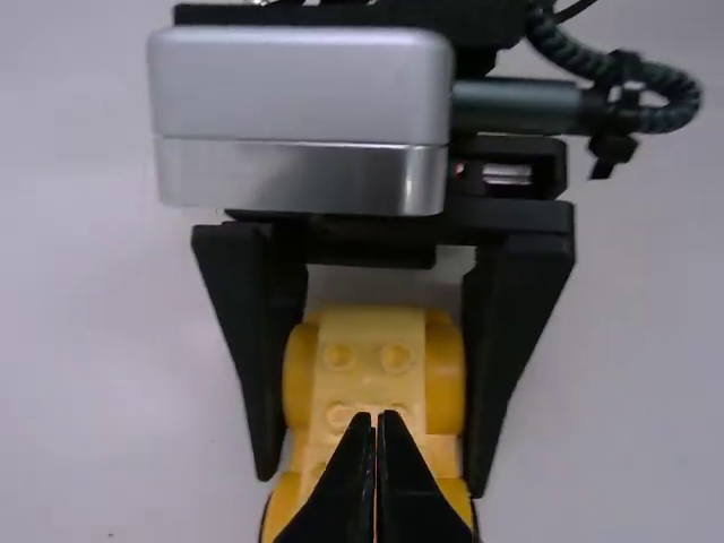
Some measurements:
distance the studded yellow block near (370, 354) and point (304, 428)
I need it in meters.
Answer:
approx. 0.029 meters
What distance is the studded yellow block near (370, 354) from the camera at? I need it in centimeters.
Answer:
approx. 13.0 centimeters
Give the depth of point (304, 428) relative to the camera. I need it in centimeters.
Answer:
approx. 13.0 centimeters
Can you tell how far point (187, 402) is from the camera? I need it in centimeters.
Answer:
approx. 17.3 centimeters
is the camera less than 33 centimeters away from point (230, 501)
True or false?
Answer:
true
